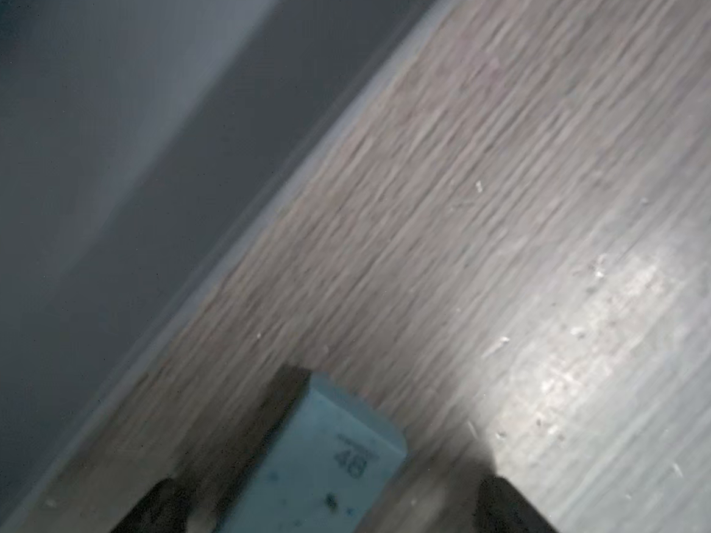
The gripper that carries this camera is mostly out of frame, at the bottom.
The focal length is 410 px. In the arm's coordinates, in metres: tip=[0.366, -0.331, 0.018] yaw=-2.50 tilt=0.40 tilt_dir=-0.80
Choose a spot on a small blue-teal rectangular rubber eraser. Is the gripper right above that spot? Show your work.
Small blue-teal rectangular rubber eraser: pixel (307, 492)
Going straight down, the gripper lands at: (323, 505)
Gap right in the picture ≈ -0.002 m
Gap up in the picture ≈ 0.009 m
Picture right, in the arm's axes = (cos(yaw), sin(yaw)) = (cos(-2.50), sin(-2.50)) = (-0.801, -0.598)
Picture up, in the arm's axes = (-sin(yaw), cos(yaw)) = (0.598, -0.801)
Move = gap right * picture right + gap up * picture up = -0.002 * (-0.801, -0.598) + 0.009 * (0.598, -0.801) = (0.007, -0.006) m
Goal = tip + move = (0.366, -0.331) + (0.007, -0.006) = (0.373, -0.337) m
Length of the move = sqrt(0.007^2 + (-0.006)^2) = 0.009 m
Lined up (within 0.02 m)? 0.009 < 0.02, so yes
